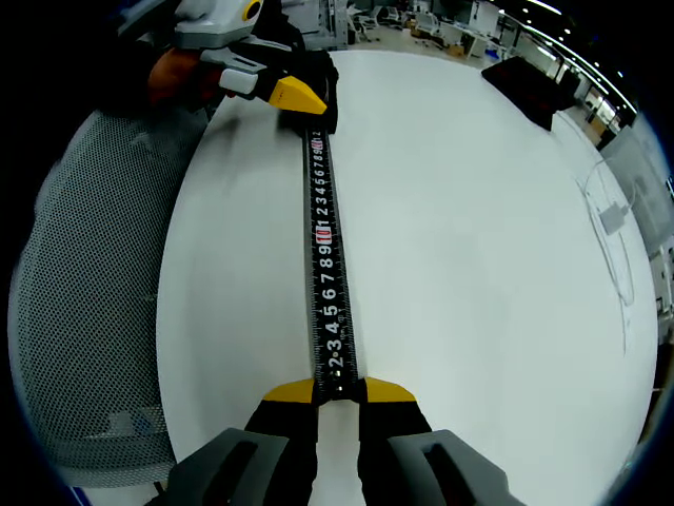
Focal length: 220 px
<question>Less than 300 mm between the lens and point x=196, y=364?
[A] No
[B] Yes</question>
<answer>B</answer>
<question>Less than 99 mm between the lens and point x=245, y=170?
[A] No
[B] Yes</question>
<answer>A</answer>
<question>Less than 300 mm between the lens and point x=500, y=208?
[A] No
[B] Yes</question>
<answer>B</answer>
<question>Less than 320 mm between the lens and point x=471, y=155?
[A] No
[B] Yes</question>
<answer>B</answer>
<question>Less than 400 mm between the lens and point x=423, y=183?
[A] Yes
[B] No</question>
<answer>A</answer>
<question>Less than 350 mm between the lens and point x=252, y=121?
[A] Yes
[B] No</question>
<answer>A</answer>
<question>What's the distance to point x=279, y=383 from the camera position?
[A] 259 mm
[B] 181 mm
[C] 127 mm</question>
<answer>C</answer>
